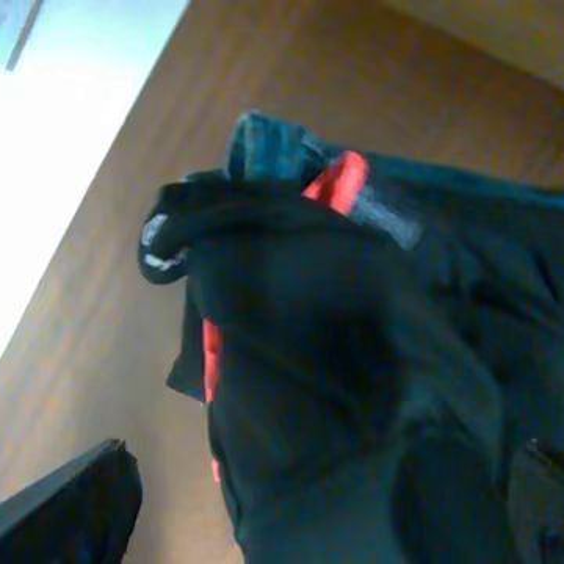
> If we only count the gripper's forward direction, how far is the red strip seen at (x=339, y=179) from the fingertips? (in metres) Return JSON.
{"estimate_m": 0.179}
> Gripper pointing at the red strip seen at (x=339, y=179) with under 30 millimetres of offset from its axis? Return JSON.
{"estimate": true}
